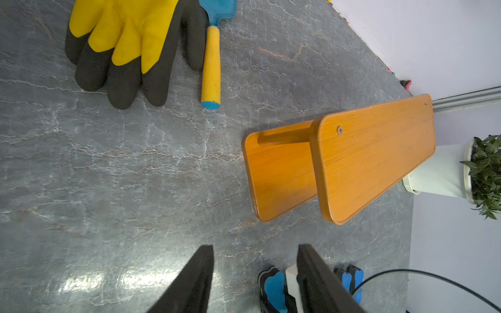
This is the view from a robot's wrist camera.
What 3D move, in the hand's own frame, puts the fingertips on the yellow-black glove at 122,31?
A) 13.2 cm right; 11.2 cm down; 15.1 cm forward
B) 13.2 cm left; 11.2 cm down; 15.1 cm forward
C) 13.2 cm right; 11.2 cm up; 15.1 cm forward
D) 13.2 cm left; 11.2 cm up; 15.1 cm forward
D)
How far are the pincers' tips from the yellow handle at 211,79?
A) 10.1 cm
B) 19.9 cm
B)
